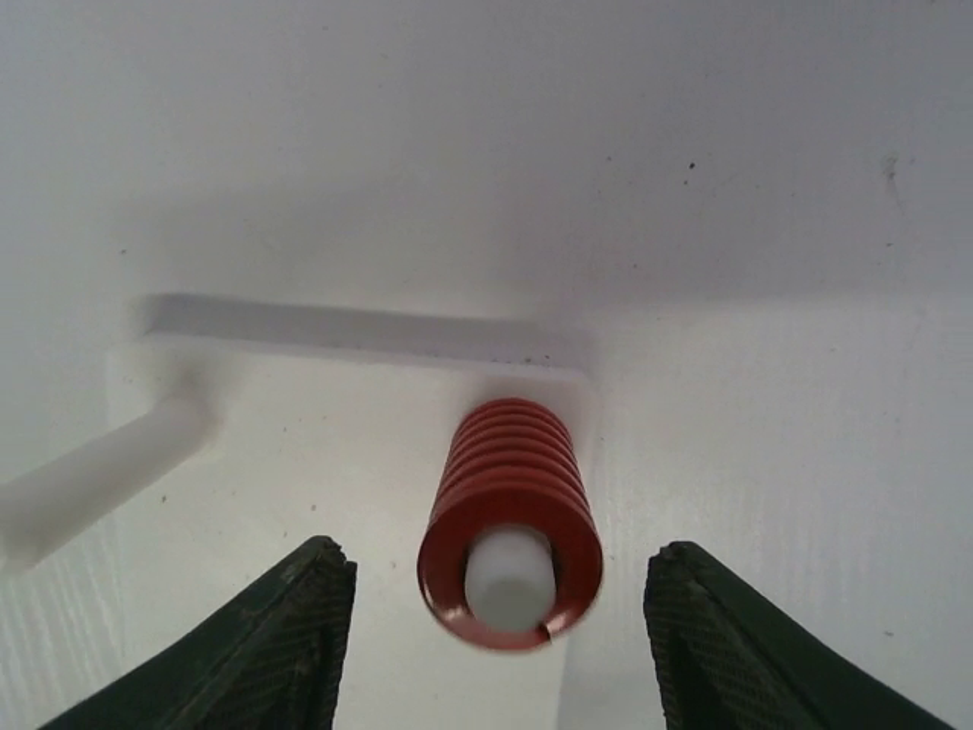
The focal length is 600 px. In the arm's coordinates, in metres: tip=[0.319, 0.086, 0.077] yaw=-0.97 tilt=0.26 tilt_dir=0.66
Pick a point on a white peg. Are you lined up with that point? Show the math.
White peg: pixel (510, 581)
Spot straight below the gripper: (491, 571)
Error right in the picture ≈ 0.003 m
Error up in the picture ≈ 0.001 m
Picture right, in the arm's axes = (cos(yaw), sin(yaw)) = (cos(-0.97), sin(-0.97)) = (0.565, -0.825)
Picture up, in the arm's axes = (-sin(yaw), cos(yaw)) = (0.825, 0.565)
Move = error right × picture right + error up × picture up = 0.003 × (0.565, -0.825) + 0.001 × (0.825, 0.565) = (0.003, -0.002) m
New position = tip + move = (0.319, 0.086) + (0.003, -0.002) = (0.322, 0.084) m
Distance to move = √(0.003² + (-0.002)²) = 0.004 m
Lined up (within 0.02 m)? 0.004 < 0.02, so yes
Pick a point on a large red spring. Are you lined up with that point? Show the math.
Large red spring: pixel (510, 517)
Spot straight below the gripper: (491, 571)
Error right in the picture ≈ 0.003 m
Error up in the picture ≈ 0.009 m
Picture right, in the arm's axes = (cos(yaw), sin(yaw)) = (cos(-0.97), sin(-0.97)) = (0.565, -0.825)
Picture up, in the arm's axes = (-sin(yaw), cos(yaw)) = (0.825, 0.565)
Move = error right × picture right + error up × picture up = 0.003 × (0.565, -0.825) + 0.009 × (0.825, 0.565) = (0.009, 0.003) m
New position = tip + move = (0.319, 0.086) + (0.009, 0.003) = (0.328, 0.089) m
Distance to move = √(0.009² + 0.003²) = 0.009 m
Lined up (within 0.02 m)? 0.009 < 0.02, so yes
